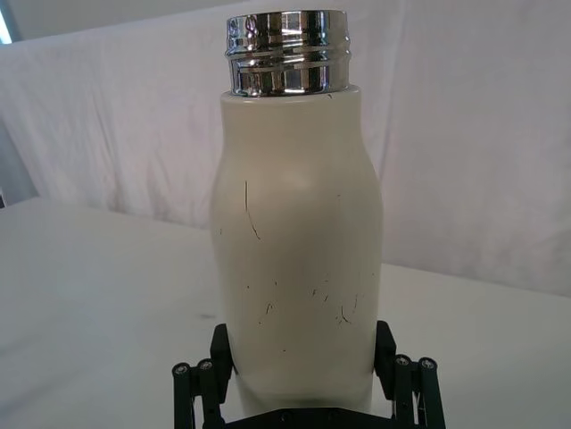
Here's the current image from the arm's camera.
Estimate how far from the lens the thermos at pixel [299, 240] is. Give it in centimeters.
11.3

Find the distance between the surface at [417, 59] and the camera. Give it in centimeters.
38.4

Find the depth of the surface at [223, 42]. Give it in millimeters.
486

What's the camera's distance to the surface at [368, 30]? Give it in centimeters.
39.7

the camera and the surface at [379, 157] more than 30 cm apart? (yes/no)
Yes.

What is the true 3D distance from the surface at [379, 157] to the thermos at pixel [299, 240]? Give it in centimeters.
36.1

